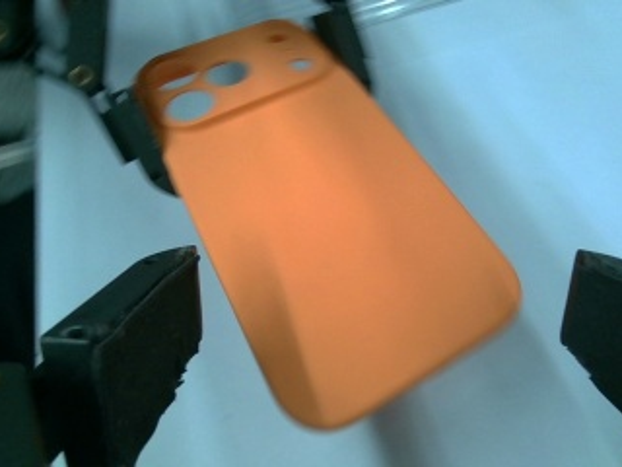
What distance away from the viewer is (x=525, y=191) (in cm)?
20.6

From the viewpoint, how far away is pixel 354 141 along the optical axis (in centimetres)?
13.9

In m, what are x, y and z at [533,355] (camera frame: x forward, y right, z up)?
(0.170, 0.093, -0.051)

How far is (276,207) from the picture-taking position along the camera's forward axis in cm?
12.8

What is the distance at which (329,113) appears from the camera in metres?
0.146

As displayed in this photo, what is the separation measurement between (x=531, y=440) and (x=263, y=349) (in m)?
0.120

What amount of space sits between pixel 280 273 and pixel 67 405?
6.3 centimetres

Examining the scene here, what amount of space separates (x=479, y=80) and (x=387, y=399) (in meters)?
0.211

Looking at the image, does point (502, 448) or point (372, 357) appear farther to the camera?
point (502, 448)

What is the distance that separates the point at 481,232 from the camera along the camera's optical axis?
0.119 meters

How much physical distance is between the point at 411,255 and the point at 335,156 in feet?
0.137

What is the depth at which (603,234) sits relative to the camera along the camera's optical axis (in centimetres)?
19.0

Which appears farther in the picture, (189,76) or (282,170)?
(189,76)

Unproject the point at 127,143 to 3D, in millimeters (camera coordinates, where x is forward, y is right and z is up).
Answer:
(141, -60, 29)

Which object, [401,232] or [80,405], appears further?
[401,232]

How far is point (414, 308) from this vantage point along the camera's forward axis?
0.109 metres

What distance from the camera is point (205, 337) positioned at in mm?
192
